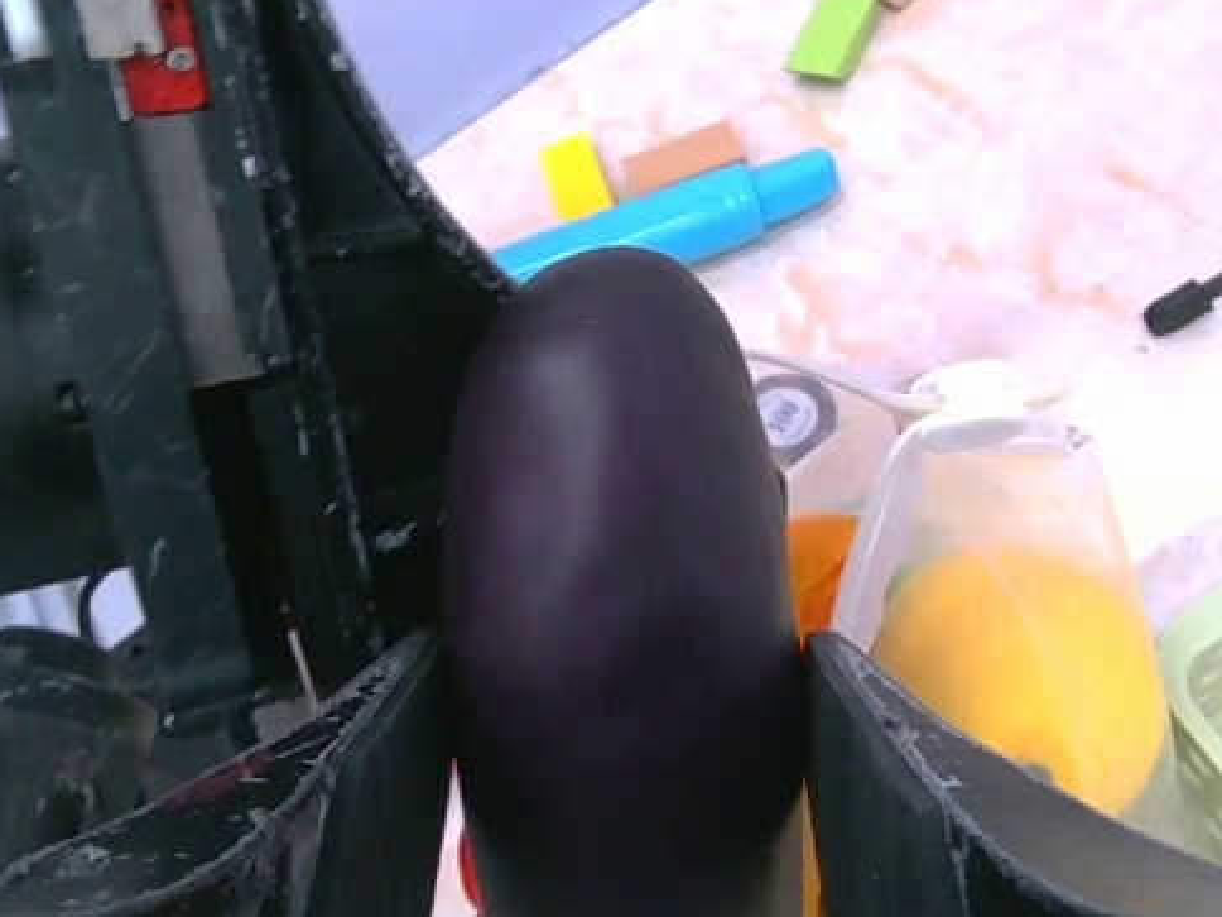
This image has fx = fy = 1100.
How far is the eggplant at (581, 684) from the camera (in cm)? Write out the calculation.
Real span ~ 4.1 cm
Edge pixels: (455, 696), (802, 664)
Span in pixels = sqrt((802 - 455)**2 + (696 - 664)**2) = 348 px
Distance from the camera = focal length * real span / span in pixels = 1100 * 4.1 / 348 = 13.0 cm
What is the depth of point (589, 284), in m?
0.132
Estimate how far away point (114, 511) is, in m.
0.118
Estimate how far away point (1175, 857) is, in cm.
7.7
